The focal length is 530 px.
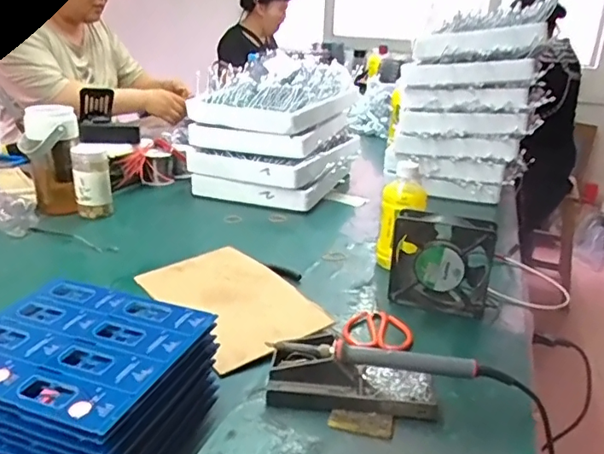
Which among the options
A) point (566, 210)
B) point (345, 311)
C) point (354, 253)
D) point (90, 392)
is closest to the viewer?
point (90, 392)

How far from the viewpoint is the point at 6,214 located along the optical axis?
835 millimetres

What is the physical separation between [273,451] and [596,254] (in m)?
2.555

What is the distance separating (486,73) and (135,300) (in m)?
0.833

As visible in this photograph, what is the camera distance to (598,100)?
2519mm

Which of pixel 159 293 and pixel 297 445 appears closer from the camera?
pixel 297 445

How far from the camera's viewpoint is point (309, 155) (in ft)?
3.397

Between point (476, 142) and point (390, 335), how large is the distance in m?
0.584

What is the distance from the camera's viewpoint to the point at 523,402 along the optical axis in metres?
0.515

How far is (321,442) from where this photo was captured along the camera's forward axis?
46.8 centimetres

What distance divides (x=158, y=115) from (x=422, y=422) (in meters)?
1.280

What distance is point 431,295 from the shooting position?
698 mm

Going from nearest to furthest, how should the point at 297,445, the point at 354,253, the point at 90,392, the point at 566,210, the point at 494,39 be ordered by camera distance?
the point at 90,392
the point at 297,445
the point at 354,253
the point at 494,39
the point at 566,210

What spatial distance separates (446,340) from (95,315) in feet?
1.300

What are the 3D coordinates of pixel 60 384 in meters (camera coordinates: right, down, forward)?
(-0.187, 0.122, 0.412)

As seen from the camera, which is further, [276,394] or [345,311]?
[345,311]

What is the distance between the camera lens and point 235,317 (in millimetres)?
643

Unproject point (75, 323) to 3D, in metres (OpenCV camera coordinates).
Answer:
(-0.208, 0.089, 0.488)

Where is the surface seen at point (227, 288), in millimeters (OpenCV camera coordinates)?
(-98, 80, 702)

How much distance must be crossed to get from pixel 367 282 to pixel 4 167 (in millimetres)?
788

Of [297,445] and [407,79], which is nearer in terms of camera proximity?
[297,445]

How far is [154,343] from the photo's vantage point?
46.1 cm

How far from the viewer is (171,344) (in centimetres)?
46.2
